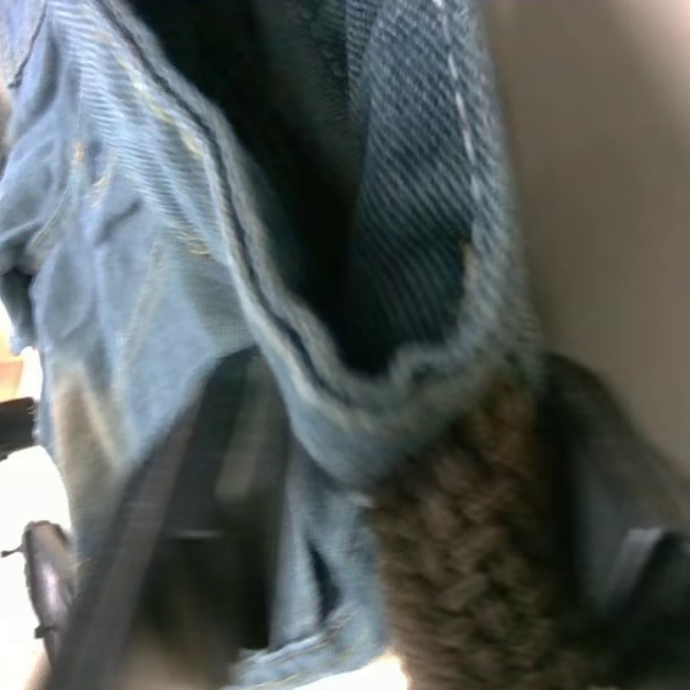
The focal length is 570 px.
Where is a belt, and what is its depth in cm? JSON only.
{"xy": [469, 575], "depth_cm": 6.3}
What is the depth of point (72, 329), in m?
0.22
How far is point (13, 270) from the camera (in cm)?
28.6
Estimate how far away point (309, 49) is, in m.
0.09
